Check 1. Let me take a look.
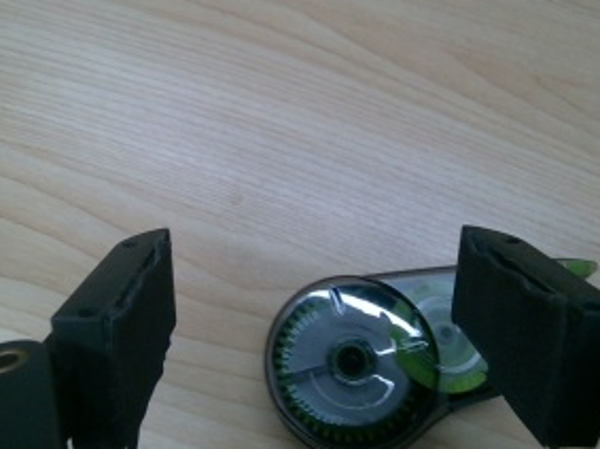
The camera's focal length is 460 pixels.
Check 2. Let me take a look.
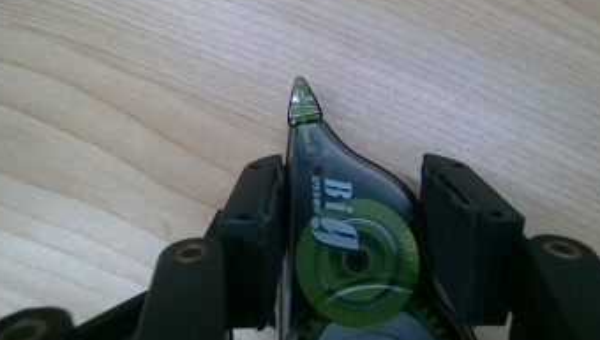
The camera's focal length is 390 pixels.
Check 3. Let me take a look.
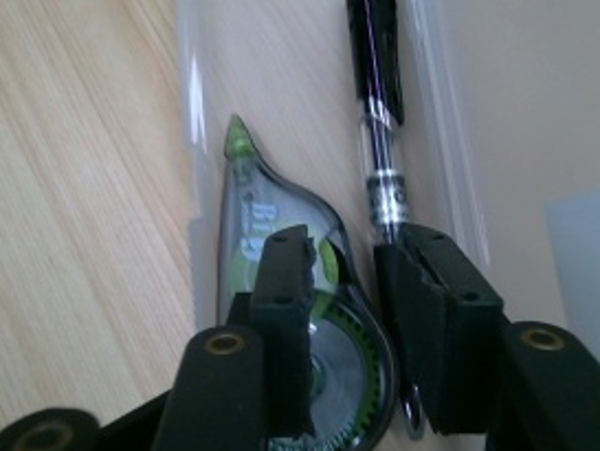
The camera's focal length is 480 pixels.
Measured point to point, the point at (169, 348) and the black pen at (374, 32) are 0.117 m apart.
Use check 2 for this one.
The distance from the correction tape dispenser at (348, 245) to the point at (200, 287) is 0.034 m.
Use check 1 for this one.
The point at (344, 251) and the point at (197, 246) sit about 0.048 m from each other.
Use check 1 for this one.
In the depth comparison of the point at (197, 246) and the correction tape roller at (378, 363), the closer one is the correction tape roller at (378, 363).
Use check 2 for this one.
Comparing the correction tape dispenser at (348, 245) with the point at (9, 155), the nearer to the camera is the correction tape dispenser at (348, 245).
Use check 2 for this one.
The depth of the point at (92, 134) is 0.122 m.
